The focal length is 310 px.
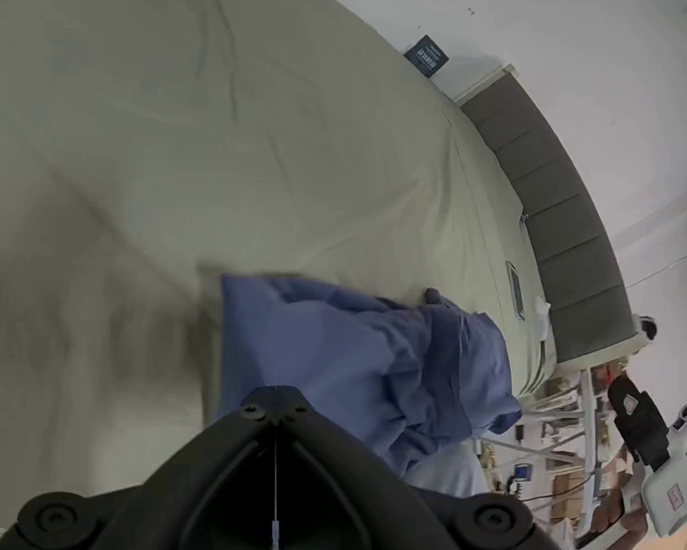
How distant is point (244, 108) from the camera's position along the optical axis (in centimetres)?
21.1

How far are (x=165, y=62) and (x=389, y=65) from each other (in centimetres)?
62.1

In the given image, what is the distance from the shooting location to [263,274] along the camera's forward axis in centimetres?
18.4

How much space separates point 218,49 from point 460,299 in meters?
0.420

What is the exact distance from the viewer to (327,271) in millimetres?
229

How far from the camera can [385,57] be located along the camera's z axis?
0.644 metres

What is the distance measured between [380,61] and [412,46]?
68.3 centimetres

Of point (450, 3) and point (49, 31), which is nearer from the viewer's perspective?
point (49, 31)

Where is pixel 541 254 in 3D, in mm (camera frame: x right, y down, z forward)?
(687, -56, 968)

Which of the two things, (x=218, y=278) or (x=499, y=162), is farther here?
(x=499, y=162)

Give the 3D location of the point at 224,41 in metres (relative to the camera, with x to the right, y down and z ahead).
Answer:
(-0.098, -0.212, 0.217)

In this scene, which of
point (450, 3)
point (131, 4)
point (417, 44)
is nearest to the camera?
point (131, 4)

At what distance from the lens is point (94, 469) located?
0.283ft

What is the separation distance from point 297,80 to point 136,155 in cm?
21.5

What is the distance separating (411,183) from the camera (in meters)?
0.421

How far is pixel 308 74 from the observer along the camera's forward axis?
1.009 ft

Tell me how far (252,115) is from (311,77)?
142 millimetres

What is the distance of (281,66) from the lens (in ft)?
0.891

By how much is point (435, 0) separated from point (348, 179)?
1136mm

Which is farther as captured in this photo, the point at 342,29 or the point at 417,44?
the point at 417,44

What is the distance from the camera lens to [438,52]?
1090 mm

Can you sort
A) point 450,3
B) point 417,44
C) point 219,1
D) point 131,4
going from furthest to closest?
point 417,44
point 450,3
point 219,1
point 131,4

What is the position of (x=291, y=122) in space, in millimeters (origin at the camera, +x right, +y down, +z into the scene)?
(-42, -133, 250)
